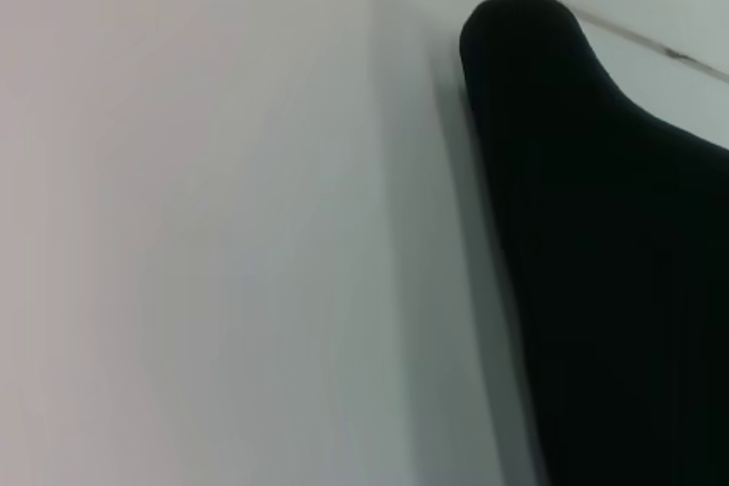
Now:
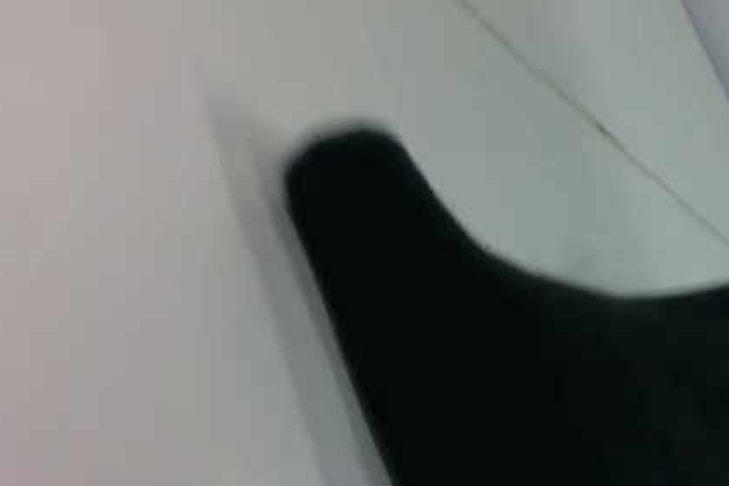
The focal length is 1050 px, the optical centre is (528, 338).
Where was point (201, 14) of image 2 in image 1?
out of view
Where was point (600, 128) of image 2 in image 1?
[663, 45]
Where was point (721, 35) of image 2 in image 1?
out of view
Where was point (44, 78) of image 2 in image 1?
out of view
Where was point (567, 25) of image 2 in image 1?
out of view
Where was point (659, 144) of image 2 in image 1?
out of view
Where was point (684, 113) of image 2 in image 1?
out of view
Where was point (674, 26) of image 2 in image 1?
out of view
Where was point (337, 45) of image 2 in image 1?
out of view
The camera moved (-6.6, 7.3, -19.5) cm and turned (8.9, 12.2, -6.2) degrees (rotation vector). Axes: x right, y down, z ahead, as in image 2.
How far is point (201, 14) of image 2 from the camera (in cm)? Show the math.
Same point in image 1: out of view, so can't triangulate
Estimated depth ≈ 27.8 cm
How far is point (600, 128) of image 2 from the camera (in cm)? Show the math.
Same point in image 1: (663, 45)
Lens distortion: small
Corrected for the turn = (663, 45) rotated by (-8.9, -12.2, 6.2) degrees = (459, 220)
Disparity in x = 459 - 600 = -141 px
Pixels from centre = 459 - 528 = -69 px
Depth = (focal length * move right - pixels from centre * move ahead) / disparity = (1050 * (-6.6) - (-69) * (-19.5)) / (-141) = (-6930 - 1345.5) / (-141) = -8275.5 / (-141) = 58.7 cm
